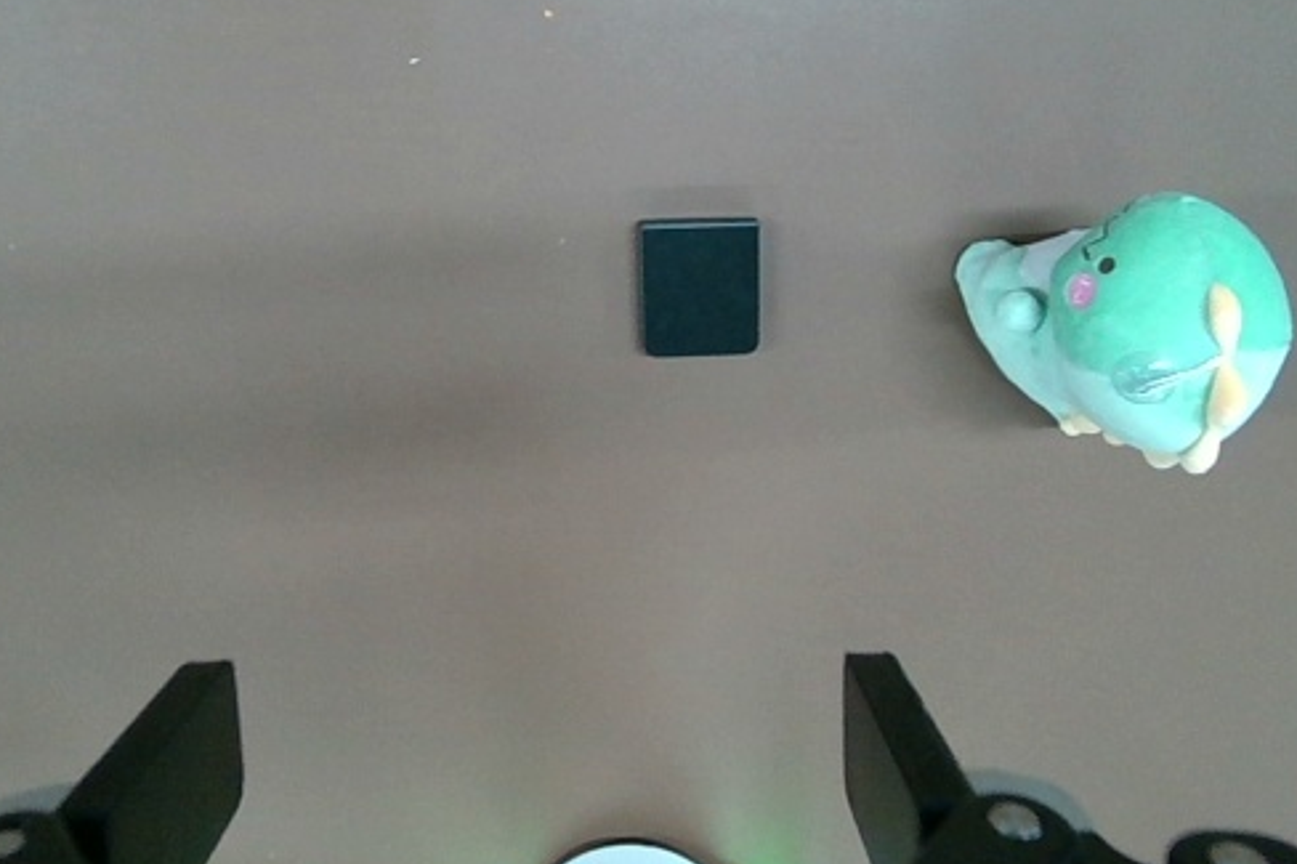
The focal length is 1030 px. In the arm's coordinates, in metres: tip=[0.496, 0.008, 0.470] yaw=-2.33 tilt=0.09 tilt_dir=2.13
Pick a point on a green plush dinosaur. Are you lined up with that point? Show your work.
Green plush dinosaur: at (1133, 328)
Spot straight below the gripper: (601, 242)
Gap right in the image ≈ 0.246 m
Gap up in the image ≈ -0.019 m
Image right, in the arm's axes = (cos(yaw), sin(yaw)) = (cos(-2.33), sin(-2.33)) = (-0.688, -0.725)
Image up, in the arm's axes = (-sin(yaw), cos(yaw)) = (0.725, -0.688)
Move = gap right × image right + gap up × image up = 0.246 × (-0.688, -0.725) + (-0.019) × (0.725, -0.688) = (-0.183, -0.165) m
Target = tip + move = (0.496, 0.008) + (-0.183, -0.165) = (0.313, -0.157) m
Length of the move = √((-0.183)² + (-0.165)²) = 0.246 m
Lined up (within 0.02 m)? 0.246 ≥ 0.02, so no
